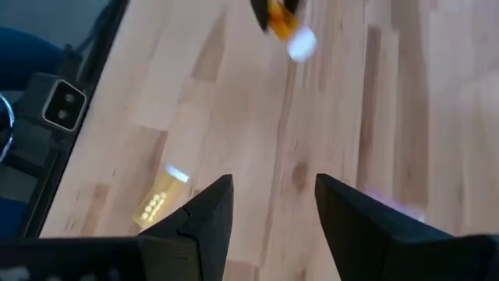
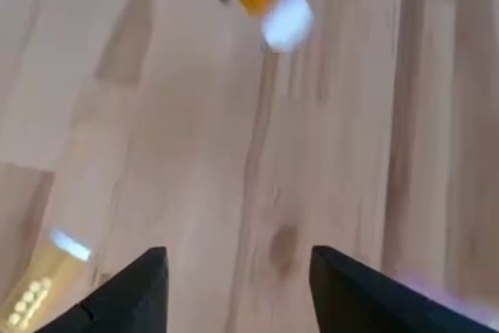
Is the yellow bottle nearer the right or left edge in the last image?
Left.
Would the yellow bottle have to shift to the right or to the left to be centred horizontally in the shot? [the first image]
Right.
